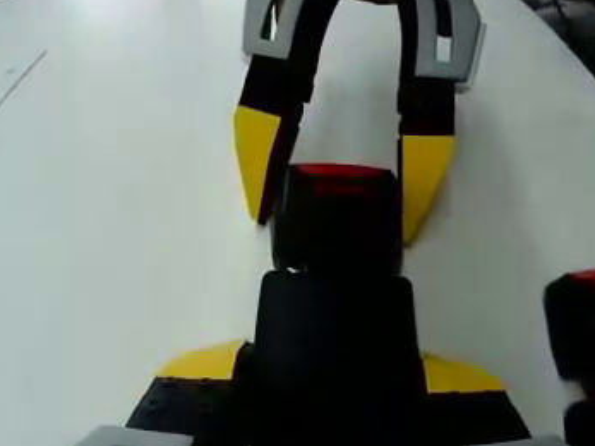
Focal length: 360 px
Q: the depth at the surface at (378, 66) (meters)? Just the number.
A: 0.235
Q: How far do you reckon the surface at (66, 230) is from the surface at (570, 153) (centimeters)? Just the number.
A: 30.3
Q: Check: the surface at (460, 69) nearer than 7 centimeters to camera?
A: no
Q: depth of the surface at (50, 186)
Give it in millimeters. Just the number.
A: 180
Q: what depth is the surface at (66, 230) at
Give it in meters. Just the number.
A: 0.162
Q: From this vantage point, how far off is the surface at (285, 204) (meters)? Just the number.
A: 0.138
